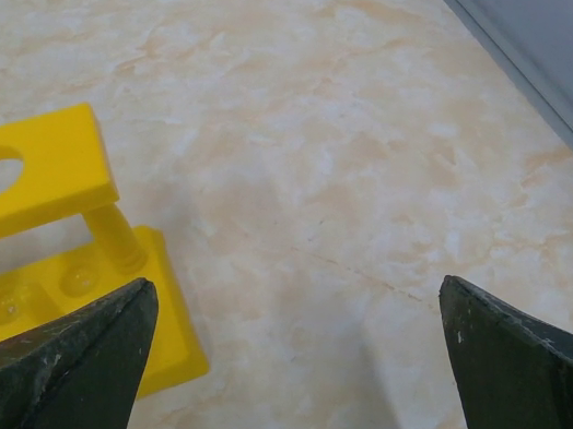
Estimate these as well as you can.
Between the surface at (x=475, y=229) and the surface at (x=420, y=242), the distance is 0.031 metres.
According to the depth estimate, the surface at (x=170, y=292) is 0.214 metres from the camera.
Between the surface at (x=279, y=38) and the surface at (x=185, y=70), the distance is 0.070 metres.
